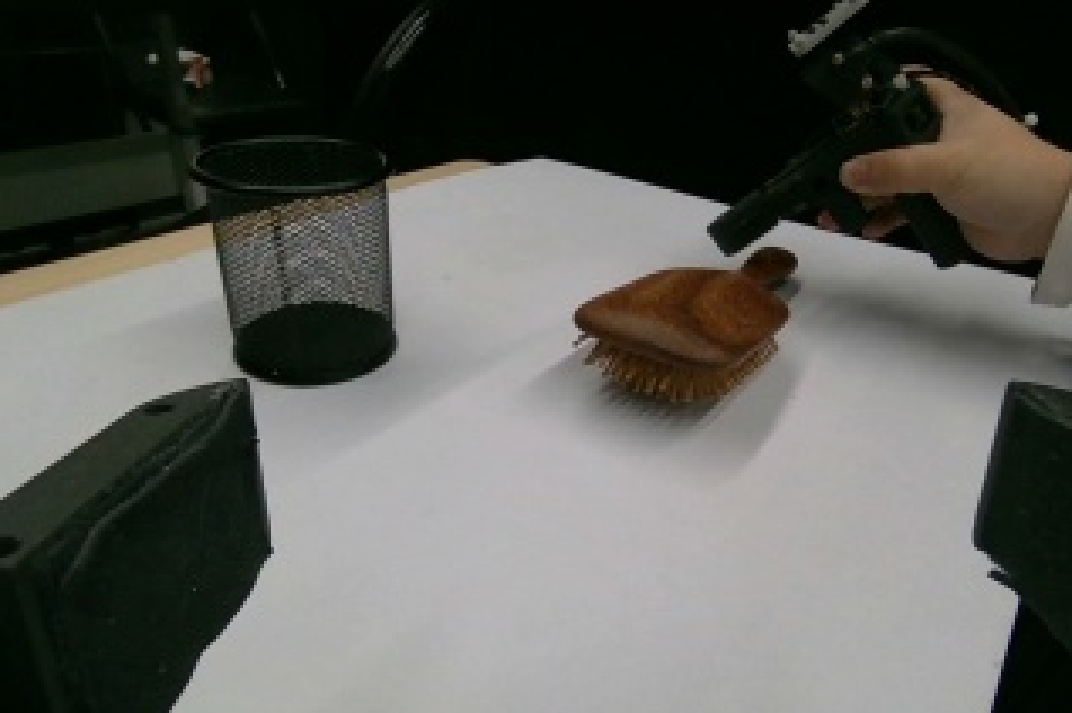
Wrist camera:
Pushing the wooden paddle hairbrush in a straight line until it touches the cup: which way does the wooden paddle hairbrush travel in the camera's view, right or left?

Left.

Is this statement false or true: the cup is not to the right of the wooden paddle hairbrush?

True.

